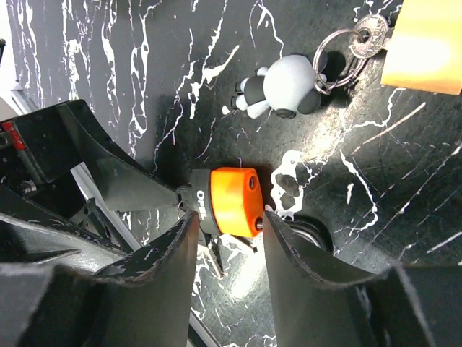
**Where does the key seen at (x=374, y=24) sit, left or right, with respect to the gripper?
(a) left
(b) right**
b

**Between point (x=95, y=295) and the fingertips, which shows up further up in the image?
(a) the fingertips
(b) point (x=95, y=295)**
a

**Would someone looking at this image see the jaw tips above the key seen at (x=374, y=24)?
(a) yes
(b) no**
b

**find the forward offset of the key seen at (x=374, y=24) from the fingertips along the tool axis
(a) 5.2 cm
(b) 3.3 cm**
b

